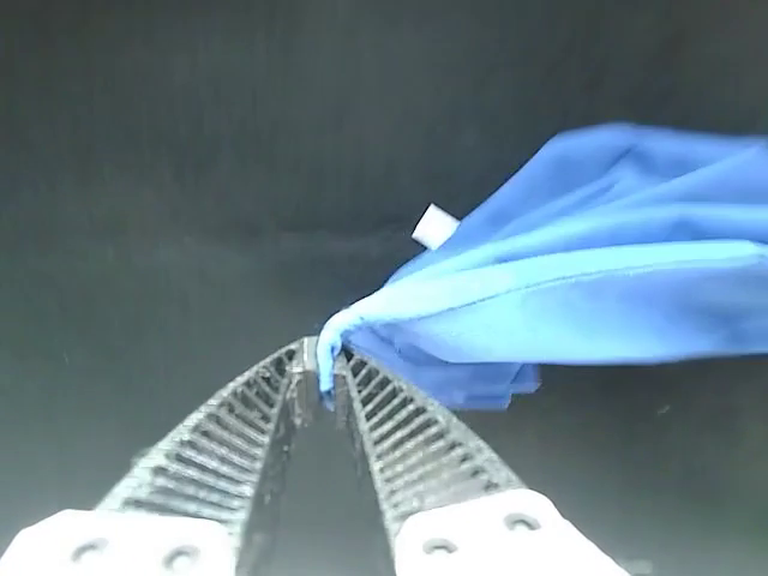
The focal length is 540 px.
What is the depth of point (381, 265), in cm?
30.0
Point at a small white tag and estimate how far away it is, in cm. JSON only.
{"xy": [433, 225], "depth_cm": 29.3}
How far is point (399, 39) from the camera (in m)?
0.304
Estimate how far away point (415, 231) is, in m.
0.296
